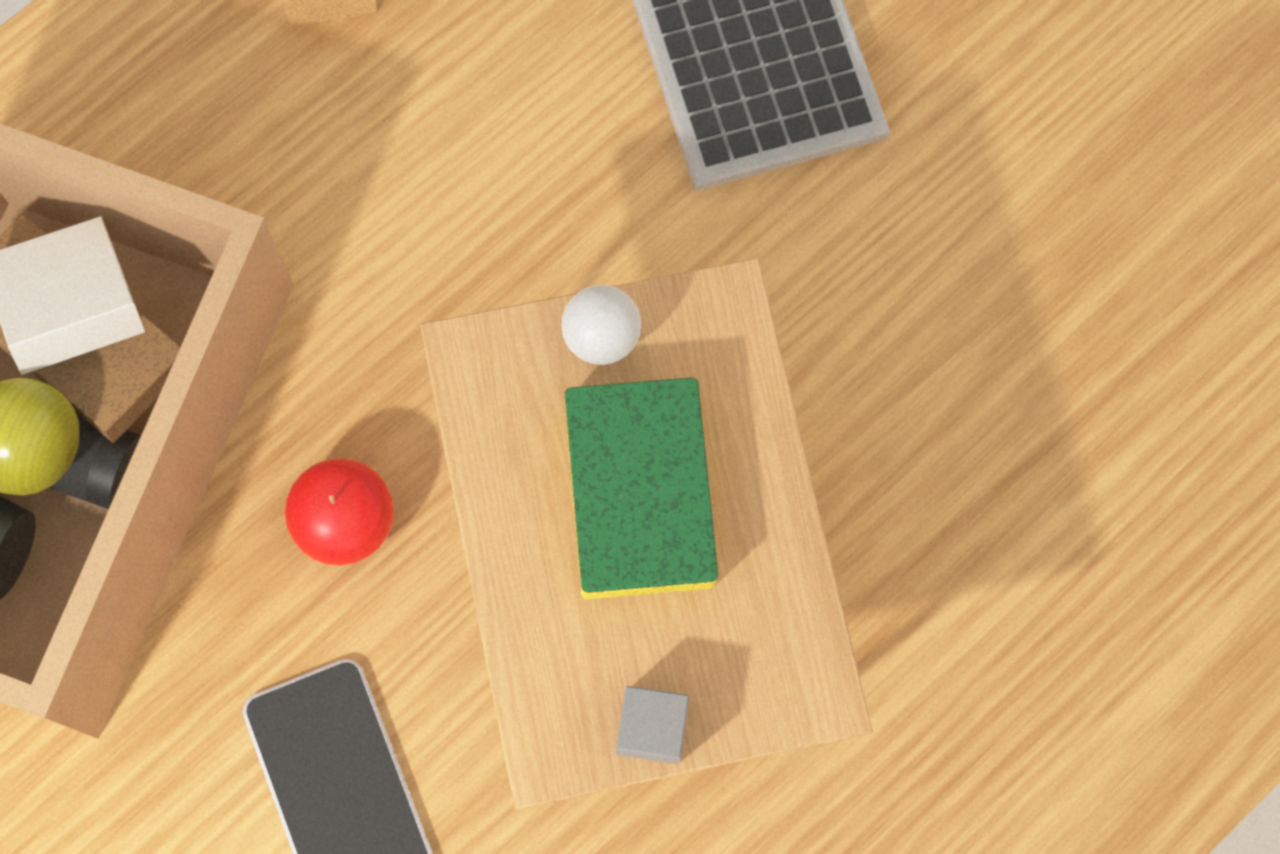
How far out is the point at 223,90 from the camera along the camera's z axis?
4.134 feet

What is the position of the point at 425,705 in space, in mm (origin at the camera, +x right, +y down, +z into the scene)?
(-127, 165, 1167)

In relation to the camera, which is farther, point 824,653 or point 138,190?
point 138,190

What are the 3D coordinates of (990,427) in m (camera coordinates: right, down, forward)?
(0.217, 0.000, 1.219)

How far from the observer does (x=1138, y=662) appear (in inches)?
46.66

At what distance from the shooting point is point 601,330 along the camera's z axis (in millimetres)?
1036

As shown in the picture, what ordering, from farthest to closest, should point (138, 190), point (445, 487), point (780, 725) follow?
point (445, 487), point (138, 190), point (780, 725)

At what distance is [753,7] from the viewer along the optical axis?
49.85 inches

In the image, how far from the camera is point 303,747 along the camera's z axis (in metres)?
1.151

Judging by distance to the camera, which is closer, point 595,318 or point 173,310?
point 595,318

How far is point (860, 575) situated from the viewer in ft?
3.916

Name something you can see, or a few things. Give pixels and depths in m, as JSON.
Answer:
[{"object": "box", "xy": [64, 296], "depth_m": 1.114}, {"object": "ball", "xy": [601, 324], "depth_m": 1.036}]

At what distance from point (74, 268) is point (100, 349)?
5.1 cm

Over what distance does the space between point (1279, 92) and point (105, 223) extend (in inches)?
29.62

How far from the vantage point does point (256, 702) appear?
45.52 inches

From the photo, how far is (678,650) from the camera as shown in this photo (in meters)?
1.037

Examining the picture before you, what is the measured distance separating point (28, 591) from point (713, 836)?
0.433m

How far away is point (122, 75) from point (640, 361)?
42.5 centimetres
